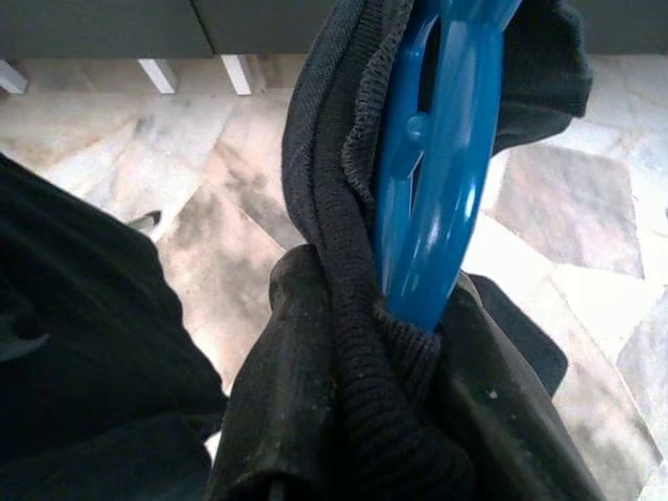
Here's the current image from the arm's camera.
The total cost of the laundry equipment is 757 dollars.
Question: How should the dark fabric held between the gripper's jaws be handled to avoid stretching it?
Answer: Grip gently, without pulling.

Question: Say which is nearer to the lens: point <496, 217> or point <397, 29>.
Answer: point <397, 29>

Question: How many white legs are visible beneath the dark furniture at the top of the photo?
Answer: Three legs.

Question: Is distance camera to point <357, 22> smaller than 20 centimetres?
Answer: yes

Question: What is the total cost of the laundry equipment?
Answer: 757 dollars.

Question: Let me know the depth of point <62, 135>.
Answer: 103.2 centimetres

Question: Compute the depth of the spot at pixel <355, 346> in camera coordinates.
Answer: 5.8 centimetres

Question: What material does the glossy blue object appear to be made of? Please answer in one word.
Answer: Plastic

